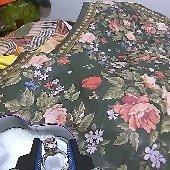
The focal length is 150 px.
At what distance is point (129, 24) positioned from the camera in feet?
1.848

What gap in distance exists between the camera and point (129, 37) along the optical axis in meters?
0.533

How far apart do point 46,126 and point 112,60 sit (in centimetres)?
33.2

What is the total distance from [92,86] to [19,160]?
14.9 centimetres

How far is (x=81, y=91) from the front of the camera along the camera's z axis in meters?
0.212

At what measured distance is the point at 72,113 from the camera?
7.45 inches

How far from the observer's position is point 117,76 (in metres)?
0.226

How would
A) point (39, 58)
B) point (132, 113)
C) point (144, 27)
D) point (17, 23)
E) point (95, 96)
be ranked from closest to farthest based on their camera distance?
point (132, 113) < point (95, 96) < point (39, 58) < point (144, 27) < point (17, 23)

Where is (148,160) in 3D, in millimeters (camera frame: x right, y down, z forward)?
(72, 76, 137)

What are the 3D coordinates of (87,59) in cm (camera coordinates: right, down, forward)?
(0.5, -4.8, 28.1)

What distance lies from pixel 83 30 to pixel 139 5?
0.382 m

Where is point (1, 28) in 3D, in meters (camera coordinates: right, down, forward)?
(-0.852, -0.640, 1.357)

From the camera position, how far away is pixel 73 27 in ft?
1.820

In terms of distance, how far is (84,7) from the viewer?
0.579 m

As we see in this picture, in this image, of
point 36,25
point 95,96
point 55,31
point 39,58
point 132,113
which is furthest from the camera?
point 36,25

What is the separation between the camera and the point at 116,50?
480 mm

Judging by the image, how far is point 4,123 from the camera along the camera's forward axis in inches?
5.81

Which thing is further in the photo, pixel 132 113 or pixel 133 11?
pixel 133 11

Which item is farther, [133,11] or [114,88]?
[133,11]

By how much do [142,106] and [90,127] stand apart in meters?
0.074

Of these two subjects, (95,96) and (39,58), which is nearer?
(95,96)

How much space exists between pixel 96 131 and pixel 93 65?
122 mm

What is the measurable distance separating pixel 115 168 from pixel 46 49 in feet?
1.462
